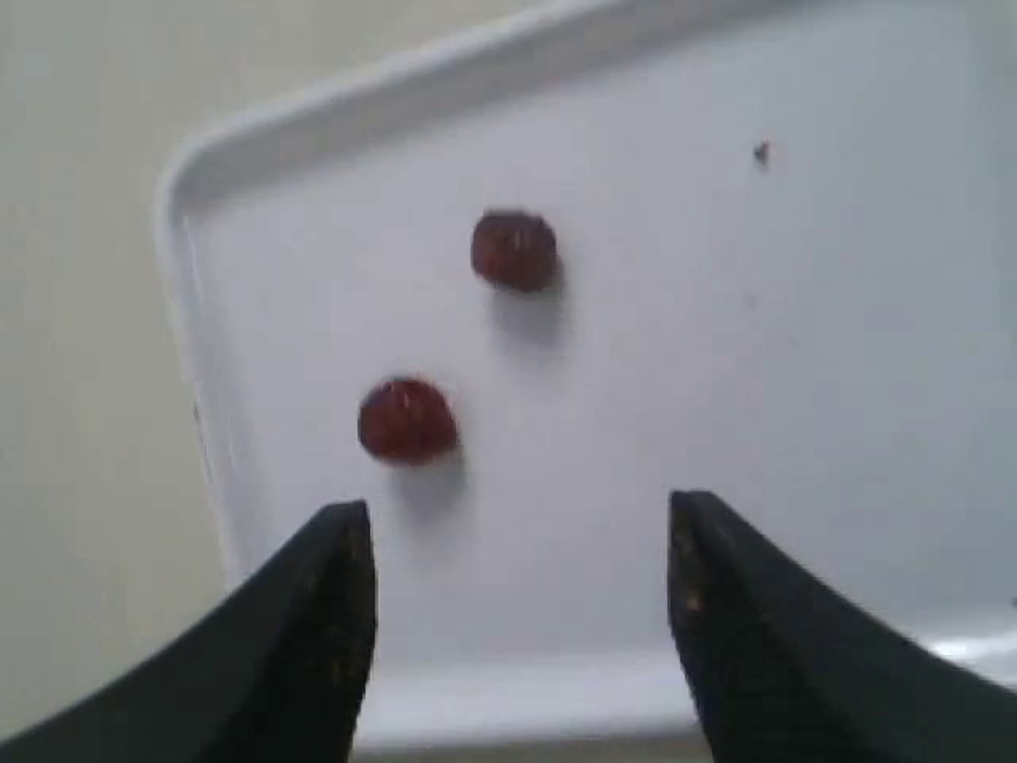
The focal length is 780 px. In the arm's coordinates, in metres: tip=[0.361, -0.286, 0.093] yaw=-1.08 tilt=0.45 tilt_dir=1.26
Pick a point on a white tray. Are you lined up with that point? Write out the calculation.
White tray: pixel (785, 337)
Going straight down, the gripper lands at: (634, 440)
Error right in the picture ≈ 0.040 m
Error up in the picture ≈ 0.031 m
Picture right, in the arm's axes = (cos(yaw), sin(yaw)) = (cos(-1.08), sin(-1.08)) = (0.471, -0.882)
Picture up, in the arm's axes = (-sin(yaw), cos(yaw)) = (0.882, 0.471)
Move = error right * picture right + error up * picture up = 0.040 * (0.471, -0.882) + 0.031 * (0.882, 0.471) = (0.046, -0.021) m
Target = tip + move = (0.361, -0.286) + (0.046, -0.021) = (0.407, -0.307) m
Length of the move = sqrt(0.046^2 + (-0.021)^2) = 0.051 m
Lined up (within 0.02 m)? 0.051 >= 0.02, so no
